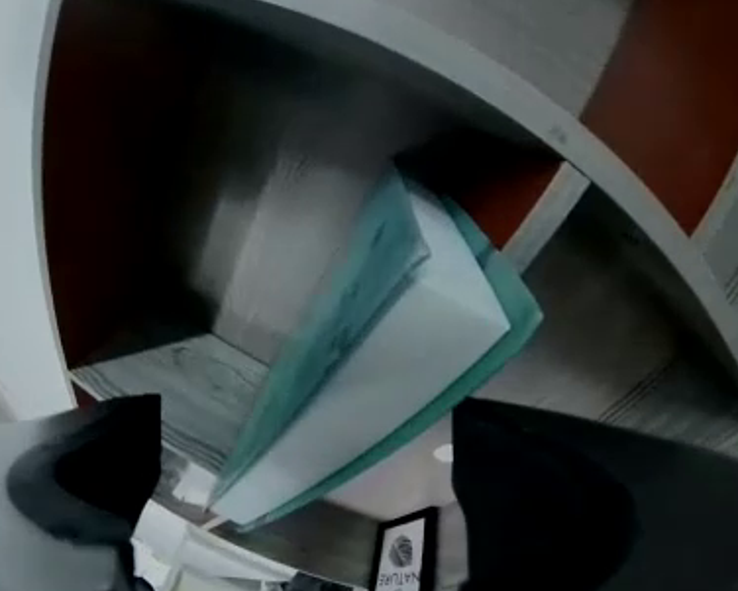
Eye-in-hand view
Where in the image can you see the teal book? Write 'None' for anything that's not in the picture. 383,348
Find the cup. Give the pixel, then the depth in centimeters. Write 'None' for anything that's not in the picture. None
